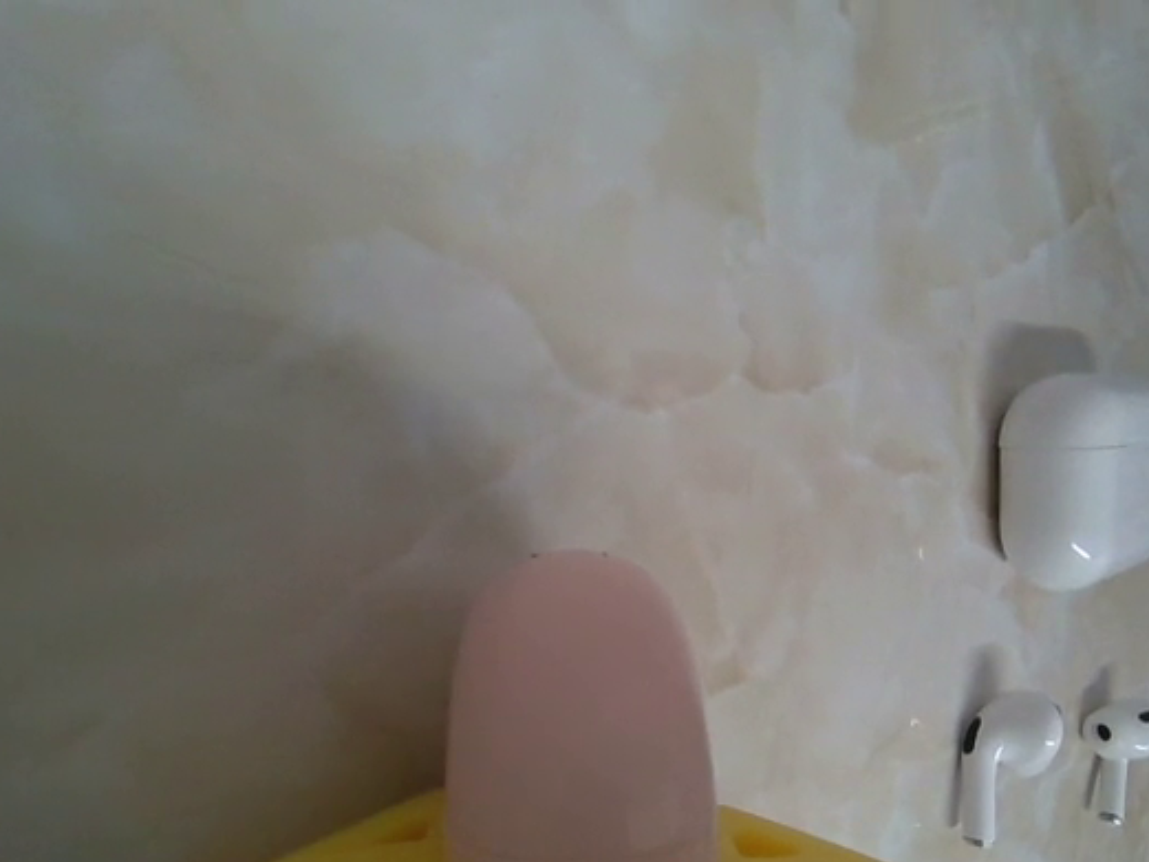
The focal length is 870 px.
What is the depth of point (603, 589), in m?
0.071
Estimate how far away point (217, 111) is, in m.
0.076
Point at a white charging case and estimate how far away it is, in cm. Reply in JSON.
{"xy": [1090, 444], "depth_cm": 16.8}
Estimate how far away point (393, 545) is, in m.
0.090
